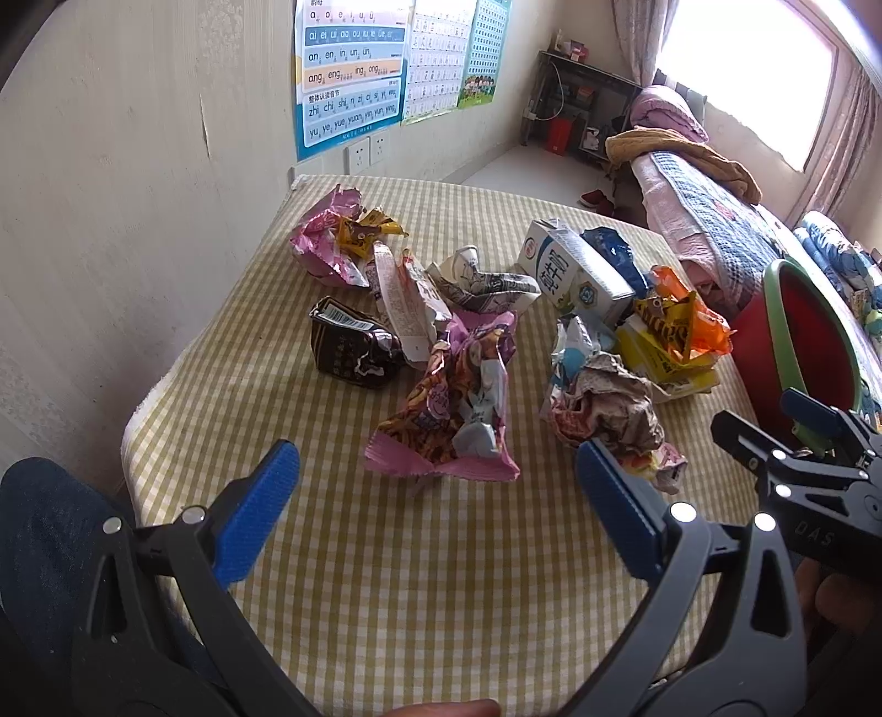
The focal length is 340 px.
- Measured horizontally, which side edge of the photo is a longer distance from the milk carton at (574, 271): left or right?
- Left
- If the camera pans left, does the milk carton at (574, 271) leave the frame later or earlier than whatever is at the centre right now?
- Earlier
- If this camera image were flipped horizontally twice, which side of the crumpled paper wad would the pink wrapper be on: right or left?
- Left
